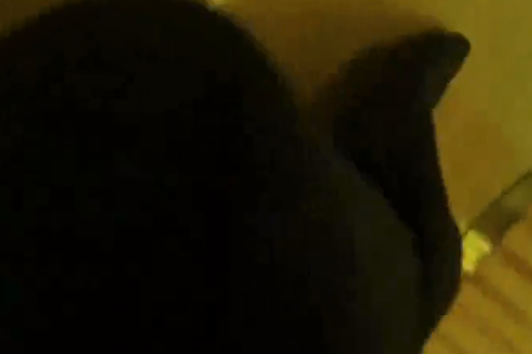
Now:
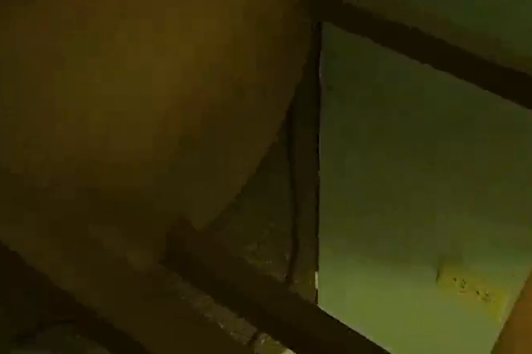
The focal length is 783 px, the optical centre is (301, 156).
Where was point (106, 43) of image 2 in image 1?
out of view
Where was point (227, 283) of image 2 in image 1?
out of view
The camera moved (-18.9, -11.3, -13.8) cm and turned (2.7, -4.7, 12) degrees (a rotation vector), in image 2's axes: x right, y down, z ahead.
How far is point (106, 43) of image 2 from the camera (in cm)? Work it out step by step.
Same point in image 1: out of view, so can't triangulate
Depth by eye ≈ 59.8 cm
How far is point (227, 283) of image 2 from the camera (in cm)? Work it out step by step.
Same point in image 1: out of view, so can't triangulate
Depth by eye ≈ 75.2 cm
